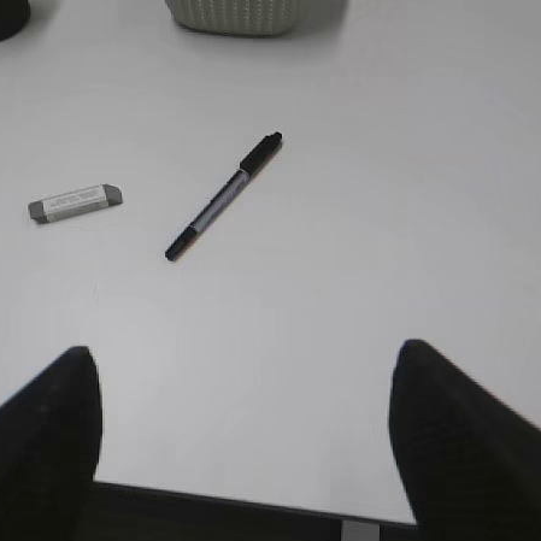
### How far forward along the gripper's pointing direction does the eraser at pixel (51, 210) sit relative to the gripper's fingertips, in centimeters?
Roughly 30.3 cm.

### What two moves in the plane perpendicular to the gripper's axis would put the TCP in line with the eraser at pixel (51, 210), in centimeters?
13.5 cm left and 6.4 cm down.

